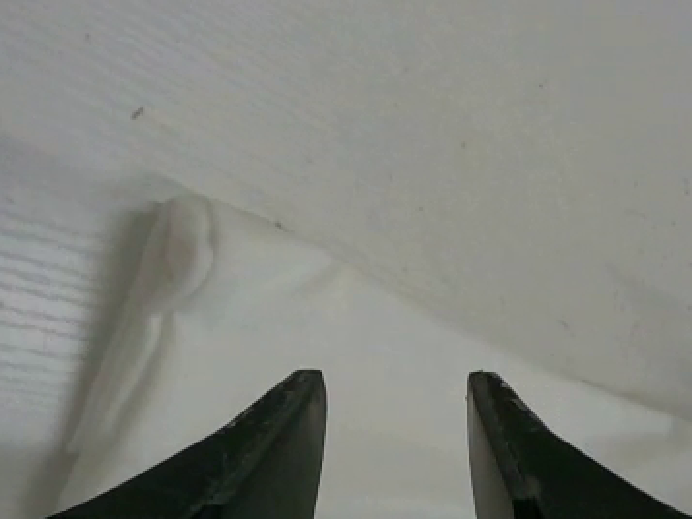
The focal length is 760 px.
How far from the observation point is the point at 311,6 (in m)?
0.272

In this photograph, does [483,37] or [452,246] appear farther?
[483,37]

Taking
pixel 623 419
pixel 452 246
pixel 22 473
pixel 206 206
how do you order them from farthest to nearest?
1. pixel 623 419
2. pixel 452 246
3. pixel 206 206
4. pixel 22 473

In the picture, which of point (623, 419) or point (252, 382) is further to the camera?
point (623, 419)

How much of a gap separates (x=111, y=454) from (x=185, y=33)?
4.88 inches

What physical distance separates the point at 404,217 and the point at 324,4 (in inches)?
3.22

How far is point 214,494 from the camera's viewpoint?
0.280ft

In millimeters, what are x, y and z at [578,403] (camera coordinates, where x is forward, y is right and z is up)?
(356, 113, -70)

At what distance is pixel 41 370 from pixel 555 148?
26.9cm

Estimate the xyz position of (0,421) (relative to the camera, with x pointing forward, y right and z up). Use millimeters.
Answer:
(183, -81, -38)

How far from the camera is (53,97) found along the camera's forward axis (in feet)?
0.672

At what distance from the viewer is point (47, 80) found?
0.204 metres

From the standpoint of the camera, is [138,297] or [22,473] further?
[138,297]

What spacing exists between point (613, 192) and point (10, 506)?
0.338 metres

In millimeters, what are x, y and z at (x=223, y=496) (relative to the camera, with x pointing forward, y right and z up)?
(85, -14, -27)

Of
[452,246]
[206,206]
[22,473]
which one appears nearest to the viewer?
[22,473]

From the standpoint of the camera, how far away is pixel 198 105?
23.4 cm

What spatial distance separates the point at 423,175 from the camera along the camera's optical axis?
0.989 ft

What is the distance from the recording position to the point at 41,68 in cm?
20.4

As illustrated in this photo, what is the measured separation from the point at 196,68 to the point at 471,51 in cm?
14.6

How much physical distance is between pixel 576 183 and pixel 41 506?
0.967 ft

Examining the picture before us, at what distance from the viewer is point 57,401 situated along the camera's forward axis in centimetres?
19.2

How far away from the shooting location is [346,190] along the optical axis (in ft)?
0.889
